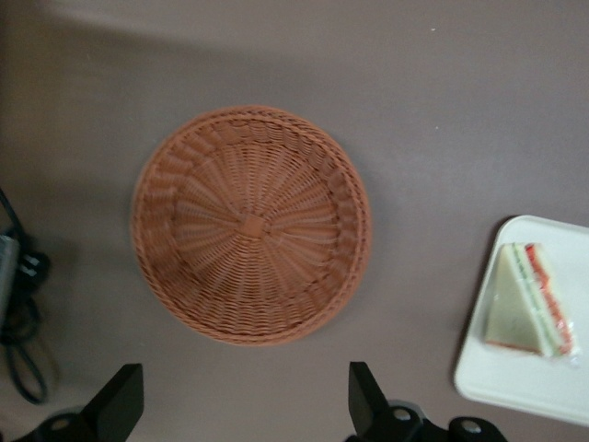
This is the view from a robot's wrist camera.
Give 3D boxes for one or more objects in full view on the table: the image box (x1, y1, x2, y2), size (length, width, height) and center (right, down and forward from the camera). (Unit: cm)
1. brown wicker basket: [132, 106, 371, 345]; [28.5, 28.0, 6.0]; [-5.4, 1.0, 45.8] cm

